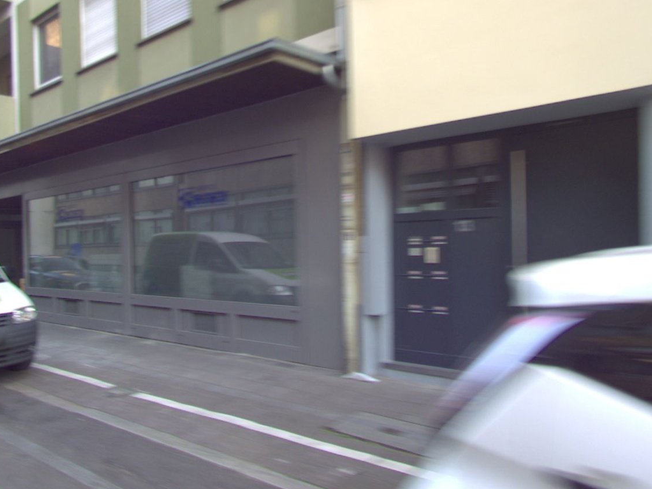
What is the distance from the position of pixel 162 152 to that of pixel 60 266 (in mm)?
3739

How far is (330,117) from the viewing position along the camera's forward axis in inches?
247

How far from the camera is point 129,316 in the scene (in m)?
8.66

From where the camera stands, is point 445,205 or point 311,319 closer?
point 445,205

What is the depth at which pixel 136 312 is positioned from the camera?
28.5ft

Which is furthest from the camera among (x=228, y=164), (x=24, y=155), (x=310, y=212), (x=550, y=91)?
(x=24, y=155)

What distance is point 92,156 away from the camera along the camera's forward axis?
9.30 m

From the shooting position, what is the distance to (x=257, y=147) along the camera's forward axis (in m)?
6.96

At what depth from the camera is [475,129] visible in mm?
5319

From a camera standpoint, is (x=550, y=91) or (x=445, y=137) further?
(x=445, y=137)

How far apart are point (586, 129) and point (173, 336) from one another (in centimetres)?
567

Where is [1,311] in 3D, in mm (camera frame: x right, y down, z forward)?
(-3531, 706, 5920)

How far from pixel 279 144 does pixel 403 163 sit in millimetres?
1510

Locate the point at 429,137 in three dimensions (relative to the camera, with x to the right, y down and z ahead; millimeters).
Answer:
(957, -983, 5634)

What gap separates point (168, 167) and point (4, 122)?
5.50 meters

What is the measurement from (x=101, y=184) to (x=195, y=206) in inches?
93.1

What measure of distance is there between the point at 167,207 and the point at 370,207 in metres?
3.60

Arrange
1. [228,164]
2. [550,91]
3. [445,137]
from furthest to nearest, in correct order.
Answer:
[228,164] → [445,137] → [550,91]

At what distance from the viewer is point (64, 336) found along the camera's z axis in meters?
9.02

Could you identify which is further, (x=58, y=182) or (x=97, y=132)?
(x=58, y=182)

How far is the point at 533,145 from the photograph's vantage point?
17.0 feet

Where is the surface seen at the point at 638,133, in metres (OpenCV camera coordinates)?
(2.36, -0.82, 4.75)

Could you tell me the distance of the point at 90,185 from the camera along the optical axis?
9339 millimetres
